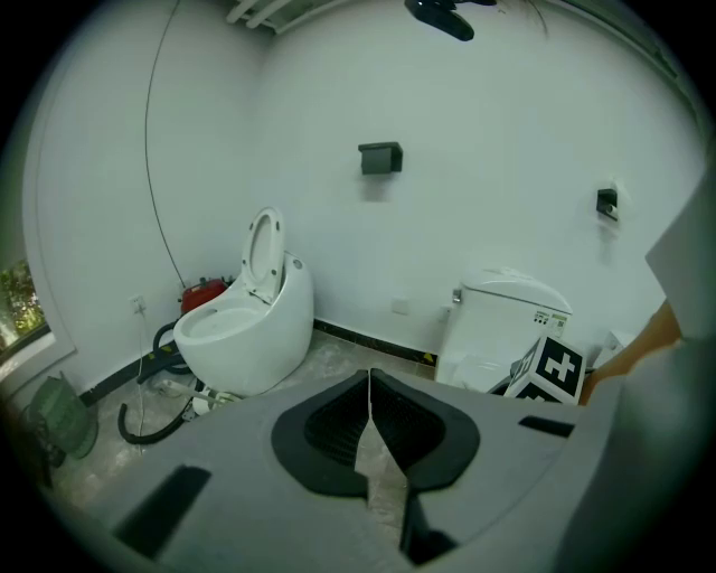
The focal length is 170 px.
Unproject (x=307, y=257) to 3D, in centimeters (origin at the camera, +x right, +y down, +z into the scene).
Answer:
(-35.0, -17.6, 102.3)

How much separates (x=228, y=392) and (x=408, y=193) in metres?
1.16

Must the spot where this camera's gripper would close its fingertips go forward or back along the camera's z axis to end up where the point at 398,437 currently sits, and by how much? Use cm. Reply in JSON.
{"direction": "back", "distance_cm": 3.6}

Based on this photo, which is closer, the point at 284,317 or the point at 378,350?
the point at 284,317

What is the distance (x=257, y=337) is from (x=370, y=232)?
2.240ft

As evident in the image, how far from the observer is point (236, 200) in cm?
98.9

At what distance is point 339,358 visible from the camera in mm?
950

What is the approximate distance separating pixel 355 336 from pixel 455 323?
0.70 meters

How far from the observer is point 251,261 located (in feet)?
2.50

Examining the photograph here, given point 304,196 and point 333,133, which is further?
point 304,196

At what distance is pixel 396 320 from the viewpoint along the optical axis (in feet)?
3.01

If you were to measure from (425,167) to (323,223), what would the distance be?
0.59 m

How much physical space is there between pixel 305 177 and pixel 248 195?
597 millimetres

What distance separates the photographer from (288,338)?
69.8 centimetres

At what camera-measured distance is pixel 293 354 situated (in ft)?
2.51

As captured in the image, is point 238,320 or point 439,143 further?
point 238,320

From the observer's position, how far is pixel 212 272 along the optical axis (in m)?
0.95

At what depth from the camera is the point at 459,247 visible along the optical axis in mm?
677

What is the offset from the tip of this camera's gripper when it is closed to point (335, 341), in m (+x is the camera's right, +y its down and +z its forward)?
(-0.193, 0.319, 0.974)

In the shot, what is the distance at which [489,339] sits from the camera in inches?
16.98

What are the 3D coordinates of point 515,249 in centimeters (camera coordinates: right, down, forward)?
(65.5, -16.0, 57.5)

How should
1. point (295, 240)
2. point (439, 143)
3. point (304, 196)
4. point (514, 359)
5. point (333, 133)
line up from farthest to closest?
point (295, 240)
point (304, 196)
point (333, 133)
point (439, 143)
point (514, 359)

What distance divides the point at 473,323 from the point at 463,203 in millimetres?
500

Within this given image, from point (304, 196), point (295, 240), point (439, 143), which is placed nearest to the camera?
point (439, 143)

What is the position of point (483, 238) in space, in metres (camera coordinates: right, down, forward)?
(0.518, -0.202, 0.622)

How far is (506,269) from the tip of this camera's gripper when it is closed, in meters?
0.57

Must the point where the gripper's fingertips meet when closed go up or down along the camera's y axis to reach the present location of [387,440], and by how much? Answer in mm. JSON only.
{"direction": "down", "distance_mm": 42}
